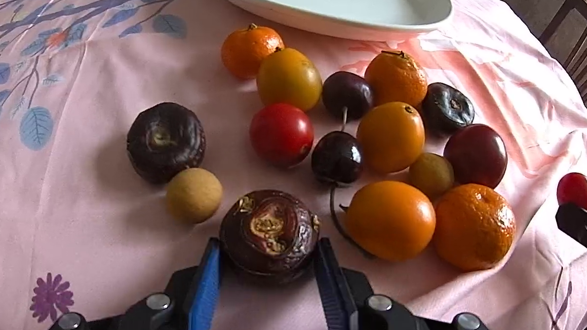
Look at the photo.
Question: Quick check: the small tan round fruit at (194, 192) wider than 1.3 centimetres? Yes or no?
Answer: Yes

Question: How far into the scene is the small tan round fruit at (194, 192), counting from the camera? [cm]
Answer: It's about 12.2 centimetres away.

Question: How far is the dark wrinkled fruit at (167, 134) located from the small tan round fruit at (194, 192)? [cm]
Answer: Around 3.5 centimetres.

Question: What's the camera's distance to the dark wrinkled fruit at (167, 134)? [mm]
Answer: That's 138 millimetres.

